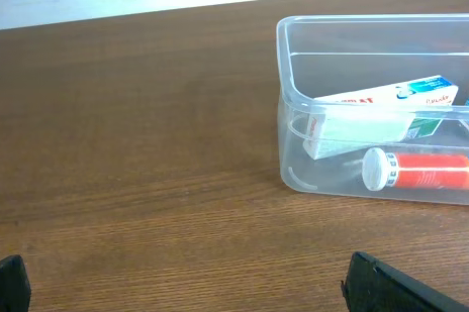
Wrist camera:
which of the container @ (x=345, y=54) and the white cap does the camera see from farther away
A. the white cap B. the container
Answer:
B
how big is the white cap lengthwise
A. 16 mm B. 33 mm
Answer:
B
